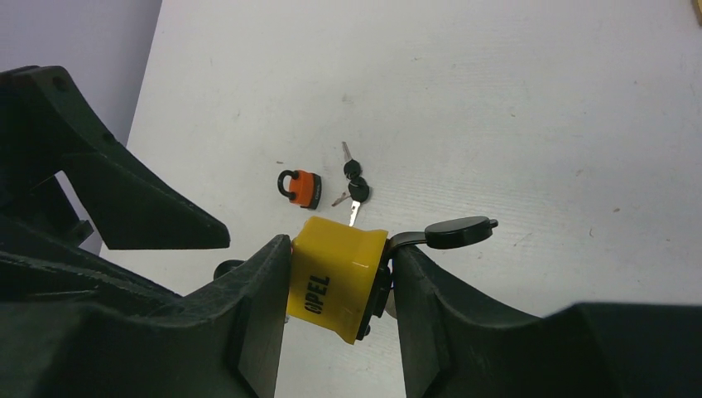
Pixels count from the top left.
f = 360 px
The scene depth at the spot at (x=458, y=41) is 16.5 inches.
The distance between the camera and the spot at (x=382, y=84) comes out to 18.0 inches.
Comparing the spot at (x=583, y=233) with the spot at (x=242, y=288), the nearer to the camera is the spot at (x=242, y=288).
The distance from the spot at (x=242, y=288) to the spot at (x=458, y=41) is 16.6 inches.
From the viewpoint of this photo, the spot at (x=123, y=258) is 25.6 inches away.
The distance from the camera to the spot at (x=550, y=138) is 14.1 inches.
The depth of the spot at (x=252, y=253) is 20.1 inches.
